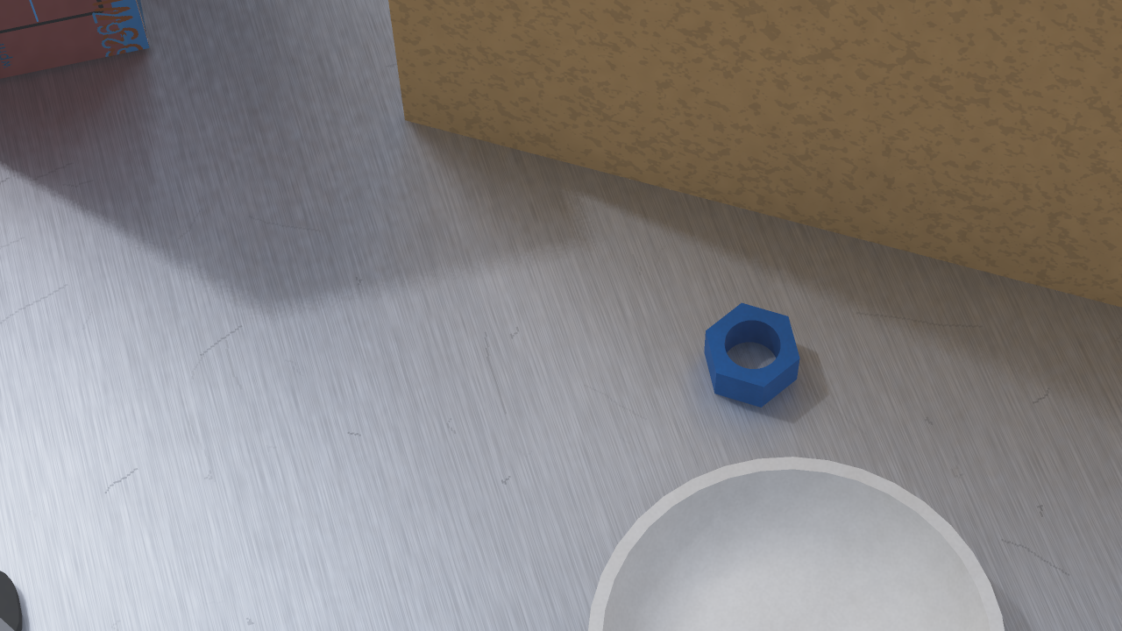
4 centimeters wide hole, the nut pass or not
yes
